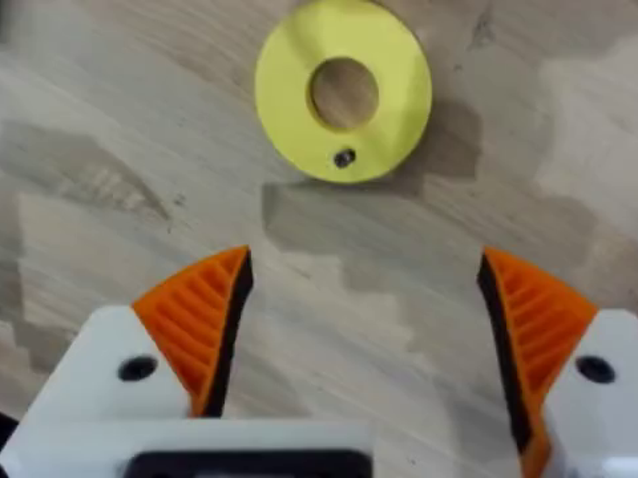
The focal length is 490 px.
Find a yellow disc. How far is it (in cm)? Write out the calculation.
Location: (336, 28)
Opposite edges: (255, 91), (431, 91)
Size in the image = 431 - 255 = 176 px
Real size: about 8.9 cm
Distance from the camera = focal length * real size / size in the image = 490 * 8.9 / 176 = 24.8 cm
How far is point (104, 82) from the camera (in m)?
0.27
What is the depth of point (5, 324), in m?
0.34
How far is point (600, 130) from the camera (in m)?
0.26
